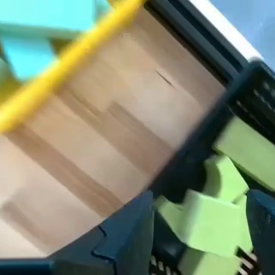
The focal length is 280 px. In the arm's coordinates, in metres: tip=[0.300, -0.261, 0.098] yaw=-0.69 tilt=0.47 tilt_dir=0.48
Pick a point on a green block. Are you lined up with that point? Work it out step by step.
Green block: at (210, 224)
Where the gripper would land: (163, 189)
Offset right in the image ≈ 0.018 m
Offset up in the image ≈ -0.017 m
Image right, in the arm's axes = (cos(yaw), sin(yaw)) = (cos(-0.69), sin(-0.69)) = (0.771, -0.637)
Image up, in the arm's axes = (-sin(yaw), cos(yaw)) = (0.637, 0.771)
Move = offset right × image right + offset up × image up = 0.018 × (0.771, -0.637) + (-0.017) × (0.637, 0.771) = (0.003, -0.025) m
Goal = tip + move = (0.300, -0.261) + (0.003, -0.025) = (0.303, -0.286) m
Distance to move = √(0.003² + (-0.025)²) = 0.025 m
Lined up (within 0.02 m)? 0.025 ≥ 0.02, so no
